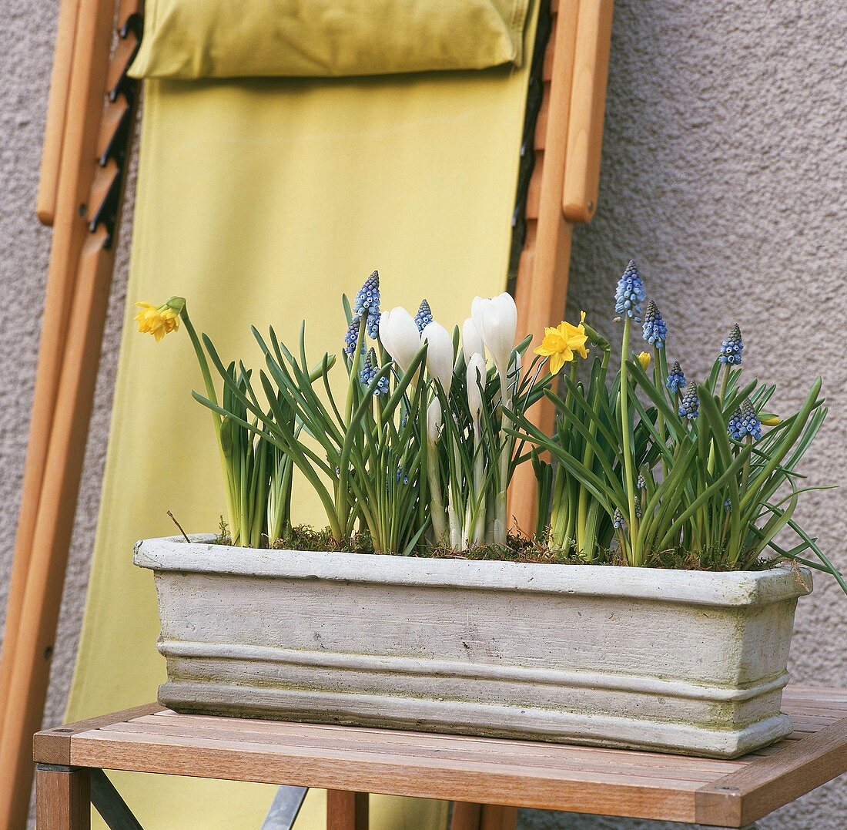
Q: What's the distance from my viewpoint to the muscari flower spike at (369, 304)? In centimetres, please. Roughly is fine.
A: 117 cm
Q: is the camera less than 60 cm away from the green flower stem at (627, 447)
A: Nope
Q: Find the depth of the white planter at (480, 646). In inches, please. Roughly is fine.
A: 43 in
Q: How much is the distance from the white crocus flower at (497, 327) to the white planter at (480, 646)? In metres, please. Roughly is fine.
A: 0.22 m
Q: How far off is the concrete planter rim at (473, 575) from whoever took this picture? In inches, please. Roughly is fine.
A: 42 in
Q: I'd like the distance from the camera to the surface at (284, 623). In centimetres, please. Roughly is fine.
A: 113 cm
